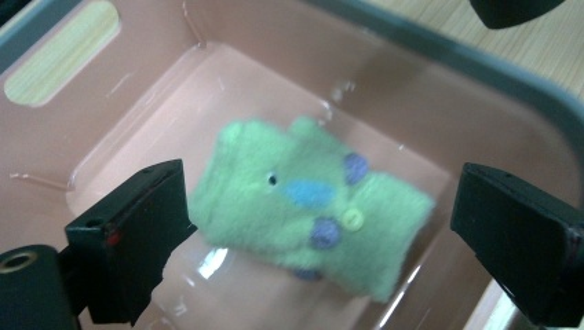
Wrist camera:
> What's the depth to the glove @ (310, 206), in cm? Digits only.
14.5
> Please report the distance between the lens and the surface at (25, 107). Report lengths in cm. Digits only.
18.2
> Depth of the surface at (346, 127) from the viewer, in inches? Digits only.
8.1
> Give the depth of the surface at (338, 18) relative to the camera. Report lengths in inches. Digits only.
5.7
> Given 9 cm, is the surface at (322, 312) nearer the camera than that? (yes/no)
no
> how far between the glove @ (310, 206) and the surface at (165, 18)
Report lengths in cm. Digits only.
18.3
